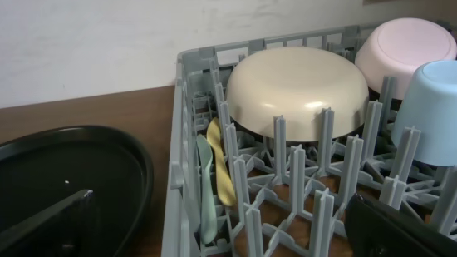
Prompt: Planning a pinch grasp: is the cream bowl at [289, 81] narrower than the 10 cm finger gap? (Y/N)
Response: N

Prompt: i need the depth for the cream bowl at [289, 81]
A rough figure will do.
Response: 34 cm

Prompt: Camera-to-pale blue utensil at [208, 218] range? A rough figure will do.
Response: 26 cm

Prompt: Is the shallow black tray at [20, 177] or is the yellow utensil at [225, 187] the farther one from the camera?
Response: The shallow black tray

